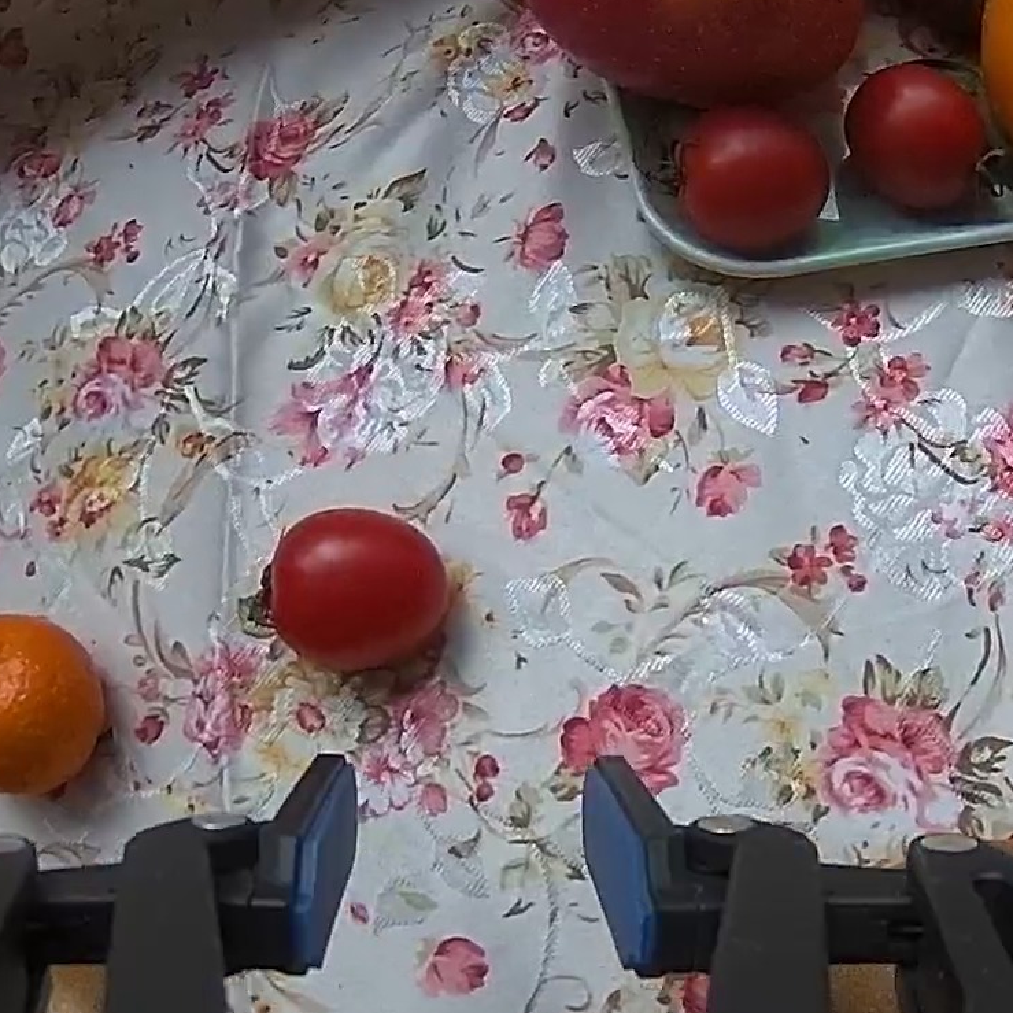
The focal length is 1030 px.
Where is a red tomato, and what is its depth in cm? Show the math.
Position in the image: (355, 591)
Edge pixels: (270, 562), (444, 620)
Apparent span = √((444 − 270)² + (620 − 562)²) = 183 px
Actual span ≈ 3.8 cm
Depth = focal length × actual span ÷ apparent span = 1030 × 3.8 ÷ 183 = 21.4 cm
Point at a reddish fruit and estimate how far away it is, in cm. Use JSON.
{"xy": [910, 121], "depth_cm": 19.9}
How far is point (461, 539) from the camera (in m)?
0.226
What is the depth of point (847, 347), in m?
0.217
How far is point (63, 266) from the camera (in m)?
0.271
